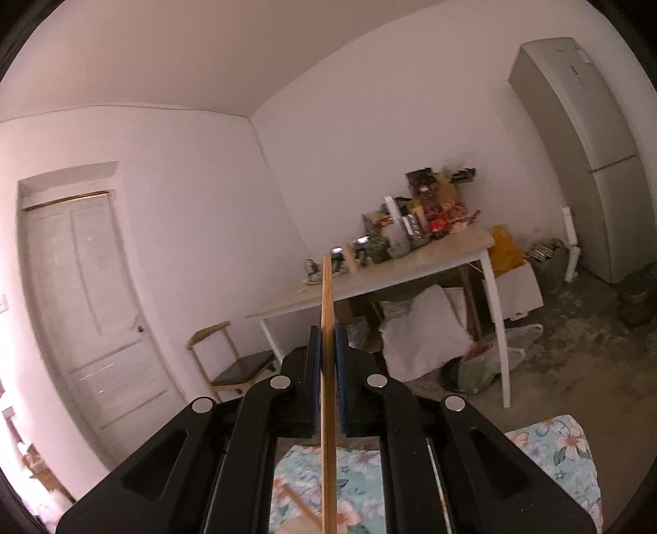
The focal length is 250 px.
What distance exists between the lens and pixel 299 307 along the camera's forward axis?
3.726 ft

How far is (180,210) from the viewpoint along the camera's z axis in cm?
167.6

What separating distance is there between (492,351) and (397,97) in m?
2.023

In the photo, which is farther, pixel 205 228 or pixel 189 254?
pixel 205 228

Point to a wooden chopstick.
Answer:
[327, 312]

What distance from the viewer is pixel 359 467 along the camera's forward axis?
33.5 cm

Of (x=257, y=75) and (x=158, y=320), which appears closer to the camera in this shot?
(x=158, y=320)

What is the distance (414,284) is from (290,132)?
1.944 metres

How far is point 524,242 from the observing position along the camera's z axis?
1467 millimetres

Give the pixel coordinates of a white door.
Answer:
(90, 304)

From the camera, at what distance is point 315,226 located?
2488mm

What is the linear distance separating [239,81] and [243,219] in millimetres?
1435

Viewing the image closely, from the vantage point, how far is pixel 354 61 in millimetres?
1789

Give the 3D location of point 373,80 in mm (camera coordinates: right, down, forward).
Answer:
(435, -1723, 1773)

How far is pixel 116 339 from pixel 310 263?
1.486m

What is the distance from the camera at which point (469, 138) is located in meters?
1.536

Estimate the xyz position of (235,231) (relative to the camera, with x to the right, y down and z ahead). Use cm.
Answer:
(-76.5, -34.9, 204.8)

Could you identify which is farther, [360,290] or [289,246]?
[289,246]

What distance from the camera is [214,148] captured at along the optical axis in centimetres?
207.5
